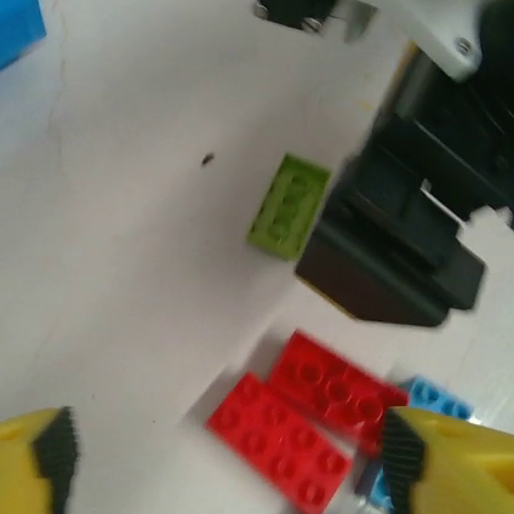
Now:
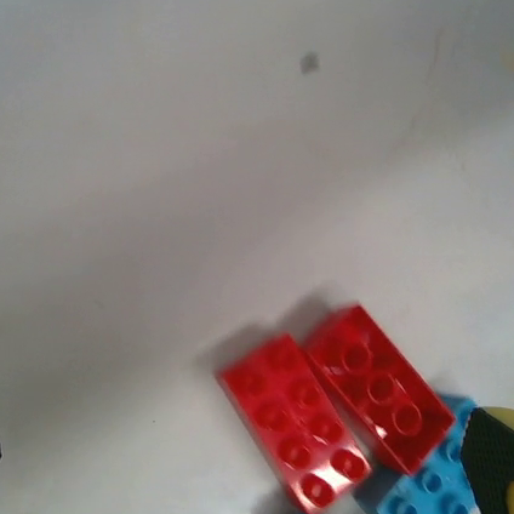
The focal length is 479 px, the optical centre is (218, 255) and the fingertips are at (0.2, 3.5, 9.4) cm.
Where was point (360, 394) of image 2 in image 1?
[323, 402]
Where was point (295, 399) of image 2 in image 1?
[268, 422]
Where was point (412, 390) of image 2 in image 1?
[367, 386]
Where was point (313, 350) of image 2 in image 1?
[275, 379]
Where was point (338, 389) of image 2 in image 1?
[304, 404]
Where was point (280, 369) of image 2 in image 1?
[251, 401]
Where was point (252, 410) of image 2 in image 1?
[238, 442]
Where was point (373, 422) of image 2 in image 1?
[342, 421]
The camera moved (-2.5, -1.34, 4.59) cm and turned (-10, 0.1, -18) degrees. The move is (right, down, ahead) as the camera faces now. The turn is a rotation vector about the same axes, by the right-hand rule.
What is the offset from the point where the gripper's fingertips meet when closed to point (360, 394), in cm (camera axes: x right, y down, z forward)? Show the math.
Same point in image 1: (323, 402)
Lens distortion: small
Without the rotation = (323, 402) rotated by (10, -0.1, 18) degrees = (282, 339)
Parallax in x = 282 - 360 = -78 px
Pixels from centre = 282 - 218 = 64 px
Depth = (focal length · move right - pixels from centre · move ahead) / parallax = (479 · (-2.5) - 64 · 4.59) / (-78) = (-1197.5 - 293.76) / (-78) = -1491.26 / (-78) = 19.1 cm
Right of the camera = (x - centre x) · depth / focal length = (360 - 218) · 19.1 / 479 = 5.7 cm
Down from the camera = (y - centre y) · depth / focal length = (394 - 255) · 19.1 / 479 = 5.5 cm
Offset = (right, down, depth) - fingertips = (5.7, 5.5, 19.1) - (0.2, 3.5, 9.4) = (5.5, 2.0, 9.7) cm
If I closed now, would that point be between the fingertips? no
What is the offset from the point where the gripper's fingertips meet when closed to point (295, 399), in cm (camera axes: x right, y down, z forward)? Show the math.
Same point in image 1: (268, 422)
Lens distortion: small
Without the rotation = (268, 422) rotated by (10, -0.1, 18) degrees = (226, 341)
Parallax in x = 226 - 295 = -69 px
Pixels from centre = 226 - 218 = 8 px
Depth = (focal length · move right - pixels from centre · move ahead) / parallax = (479 · (-2.5) - 8 · 4.59) / (-69) = (-1197.5 - 36.72) / (-69) = -1234.22 / (-69) = 17.9 cm
Right of the camera = (x - centre x) · depth / focal length = (295 - 218) · 17.9 / 479 = 2.9 cm
Down from the camera = (y - centre y) · depth / focal length = (399 - 255) · 17.9 / 479 = 5.4 cm
Offset = (right, down, depth) - fingertips = (2.9, 5.4, 17.9) - (0.2, 3.5, 9.4) = (2.7, 1.9, 8.5) cm
If I closed now, would that point be between the fingertips? no
